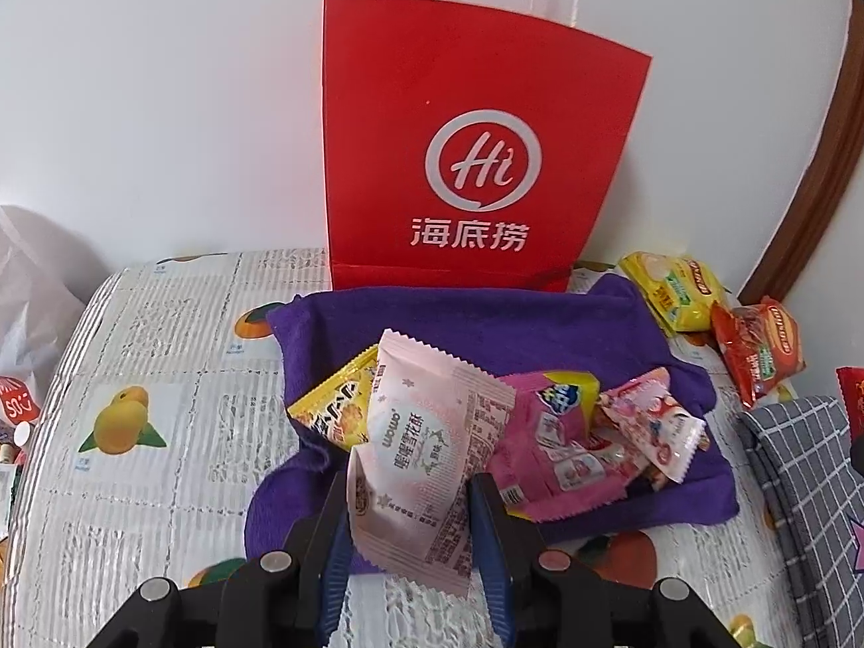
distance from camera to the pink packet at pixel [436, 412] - 12.2 centimeters
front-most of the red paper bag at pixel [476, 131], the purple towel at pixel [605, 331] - the red paper bag
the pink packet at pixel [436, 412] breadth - 3.5 centimeters
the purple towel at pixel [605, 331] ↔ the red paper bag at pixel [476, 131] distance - 23.3 centimeters
